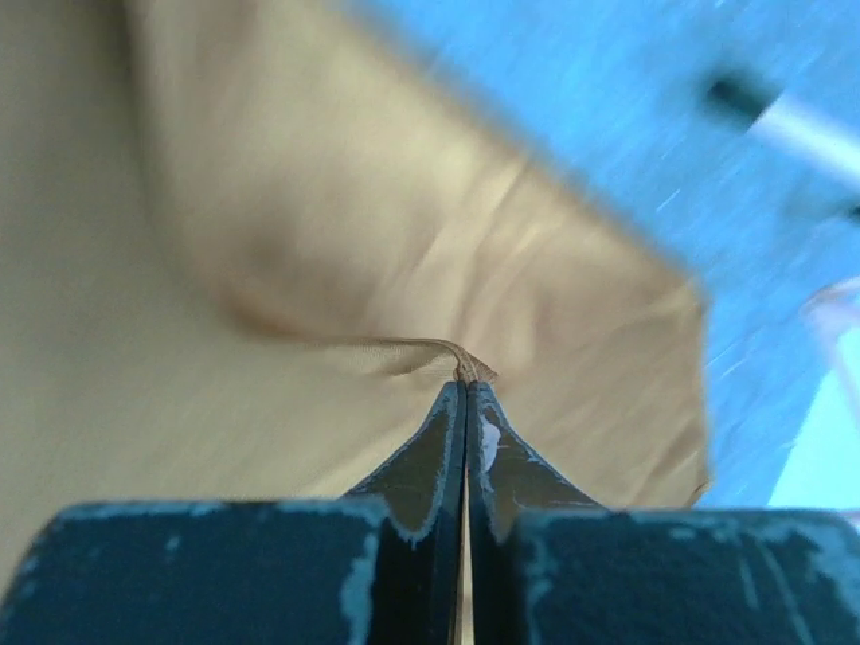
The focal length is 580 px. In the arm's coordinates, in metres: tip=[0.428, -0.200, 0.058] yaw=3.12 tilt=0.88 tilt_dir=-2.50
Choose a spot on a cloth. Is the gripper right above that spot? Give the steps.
Cloth: pixel (296, 180)
Spot straight below the gripper: (359, 342)
Error right in the image: about -0.016 m
Error up in the image: about 0.051 m
Image right, in the arm's axes = (cos(yaw), sin(yaw)) = (cos(3.12), sin(3.12)) = (-1.000, 0.022)
Image up, in the arm's axes = (-sin(yaw), cos(yaw)) = (-0.022, -1.000)
Move = error right * image right + error up * image up = -0.016 * (-1.000, 0.022) + 0.051 * (-0.022, -1.000) = (0.015, -0.051) m
Goal = tip + move = (0.428, -0.200) + (0.015, -0.051) = (0.443, -0.251) m
Length of the move = sqrt(0.015^2 + (-0.051)^2) = 0.053 m
Lined up (within 0.02 m)? 0.053 >= 0.02, so no
